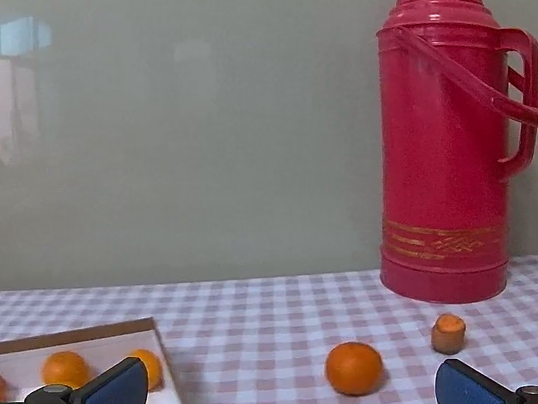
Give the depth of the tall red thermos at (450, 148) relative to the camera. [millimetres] approx. 409 mm
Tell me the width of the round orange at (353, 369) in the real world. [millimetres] approx. 44 mm
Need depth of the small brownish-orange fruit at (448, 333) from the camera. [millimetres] approx. 346 mm
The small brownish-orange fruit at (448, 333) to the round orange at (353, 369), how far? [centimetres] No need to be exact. approx. 10 cm
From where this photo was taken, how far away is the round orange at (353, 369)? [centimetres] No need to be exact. approx. 30 cm
